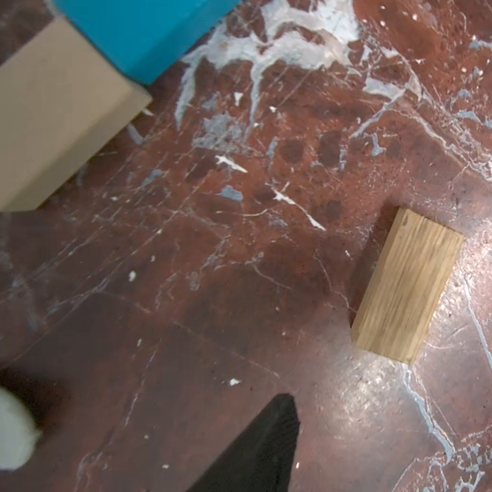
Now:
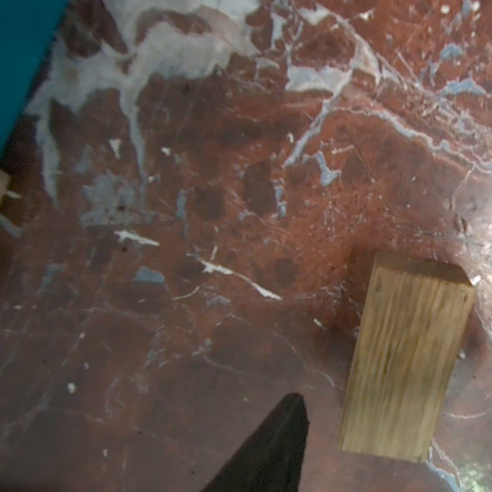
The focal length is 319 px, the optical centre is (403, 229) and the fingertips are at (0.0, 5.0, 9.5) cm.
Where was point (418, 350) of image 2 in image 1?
[422, 273]
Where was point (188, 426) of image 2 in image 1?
[222, 326]
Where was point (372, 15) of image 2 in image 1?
[423, 62]
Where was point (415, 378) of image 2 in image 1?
[417, 294]
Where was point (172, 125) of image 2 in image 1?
[282, 93]
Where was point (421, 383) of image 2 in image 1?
[420, 298]
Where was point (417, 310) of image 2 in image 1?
[426, 243]
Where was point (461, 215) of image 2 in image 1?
[456, 194]
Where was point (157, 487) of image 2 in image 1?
[175, 383]
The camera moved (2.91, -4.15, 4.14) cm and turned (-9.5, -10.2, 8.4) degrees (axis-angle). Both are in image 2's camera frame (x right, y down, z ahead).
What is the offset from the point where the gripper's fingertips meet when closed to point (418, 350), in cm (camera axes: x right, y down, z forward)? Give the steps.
Same point in image 1: (422, 273)
Lens distortion: small
Without the rotation = (422, 273) rotated by (9.5, 10.2, -8.4) degrees = (482, 213)
Disparity in y = 213 − 350 = -137 px
Pixels from centre = 213 − 229 = -16 px
Depth = (focal length × move down − pixels from centre × move ahead) / disparity = (319 × (-4.15) − (-16) × 4.14) / (-137) = (-1323.85 − (-66.24)) / (-137) = -1257.61 / (-137) = 9.2 cm
Right of the camera ≈ 0.4 cm
Down from the camera ≈ 3.3 cm
From the fingertips = (right, down, depth) − fingertips = (0.4, 3.3, 9.2) − (0.0, 5.0, 9.5) = (0.4, -1.7, -0.3) cm
Between the fingers? maybe
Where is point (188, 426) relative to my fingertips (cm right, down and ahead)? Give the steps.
Same point in image 1: (222, 326)
Lens distortion: small
Without the rotation = (222, 326) rotated by (9.5, 10.2, -8.4) degrees = (306, 284)
Disparity in y = 284 − 426 = -142 px
Pixels from centre = 284 − 229 = 55 px
Depth = (focal length × move down − pixels from centre × move ahead) / disparity = (319 × (-4.15) − 55 × 4.14) / (-142) = (-1323.85 − 227.7) / (-142) = -1551.55 / (-142) = 10.9 cm
Right of the camera ≈ -7.4 cm
Down from the camera ≈ 6.3 cm
From the fingertips = (right, down, depth) − fingertips = (-7.4, 6.3, 10.9) − (0.0, 5.0, 9.5) = (-7.4, 1.3, 1.4) cm
Between the fingers? no
